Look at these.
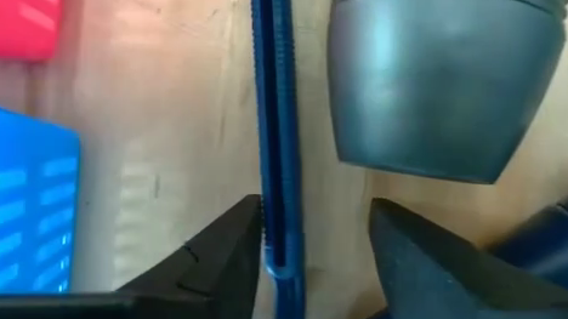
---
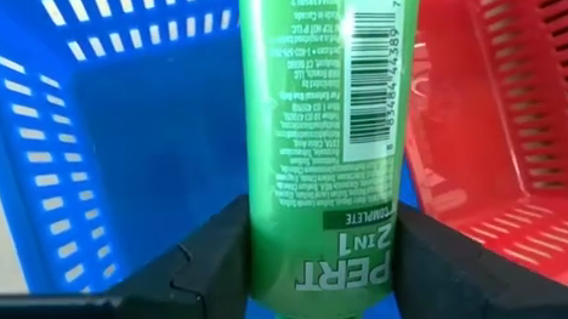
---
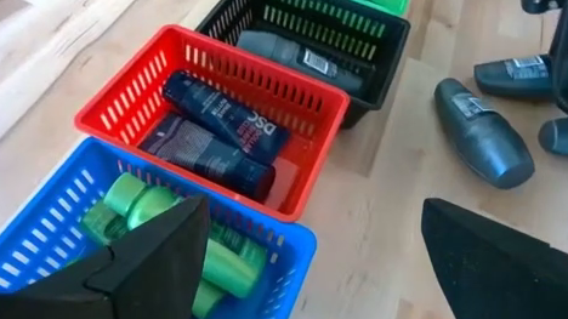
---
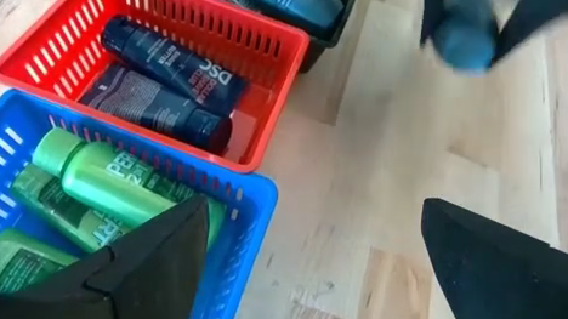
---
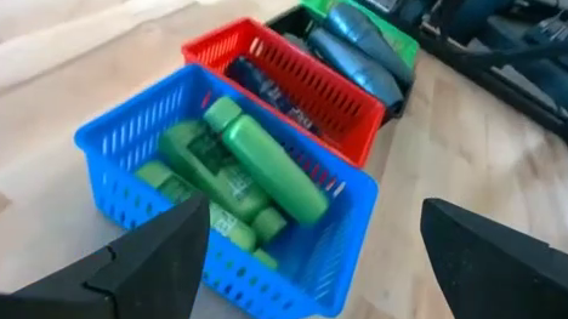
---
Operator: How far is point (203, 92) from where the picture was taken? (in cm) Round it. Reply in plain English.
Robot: The estimated depth of point (203, 92) from the camera is 34 centimeters.
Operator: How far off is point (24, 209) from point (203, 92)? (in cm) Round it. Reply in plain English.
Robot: Measured point to point, point (203, 92) and point (24, 209) are 16 centimeters apart.
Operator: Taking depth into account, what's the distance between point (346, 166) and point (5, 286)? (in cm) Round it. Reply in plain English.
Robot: Between point (346, 166) and point (5, 286), the distance is 25 centimeters.
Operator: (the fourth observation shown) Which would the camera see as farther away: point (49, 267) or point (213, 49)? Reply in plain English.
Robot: Depth comparison of point (49, 267) and point (213, 49): the farther is point (213, 49).
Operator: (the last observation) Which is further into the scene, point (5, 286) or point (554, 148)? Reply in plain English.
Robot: Seen from the camera, of point (5, 286) and point (554, 148) the further one is point (554, 148).
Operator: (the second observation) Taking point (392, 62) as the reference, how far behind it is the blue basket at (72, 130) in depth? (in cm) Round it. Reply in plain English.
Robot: How much farther the blue basket at (72, 130) is than point (392, 62) from the camera: 9 centimeters.
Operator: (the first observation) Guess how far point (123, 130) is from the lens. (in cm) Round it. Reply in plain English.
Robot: The photo places point (123, 130) at a depth of 12 centimeters.
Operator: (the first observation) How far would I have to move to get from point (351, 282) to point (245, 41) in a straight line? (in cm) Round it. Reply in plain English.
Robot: The actual distance between point (351, 282) and point (245, 41) is close to 7 centimeters.
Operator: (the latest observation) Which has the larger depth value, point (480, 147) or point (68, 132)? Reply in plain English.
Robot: Between point (480, 147) and point (68, 132), the greater distance from the camera belongs to point (480, 147).
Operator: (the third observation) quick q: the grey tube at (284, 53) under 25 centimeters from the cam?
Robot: no
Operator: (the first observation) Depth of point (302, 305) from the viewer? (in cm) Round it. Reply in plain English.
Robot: Relative to the camera, point (302, 305) sits at a depth of 11 centimeters.
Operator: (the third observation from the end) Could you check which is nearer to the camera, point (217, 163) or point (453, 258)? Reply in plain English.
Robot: Looking at point (217, 163) and point (453, 258), the camera sits closer to point (453, 258).
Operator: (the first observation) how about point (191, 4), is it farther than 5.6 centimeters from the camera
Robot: yes
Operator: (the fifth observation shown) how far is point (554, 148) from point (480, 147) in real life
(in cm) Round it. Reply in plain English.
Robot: The straight-line distance between point (480, 147) and point (554, 148) is 32 centimeters.
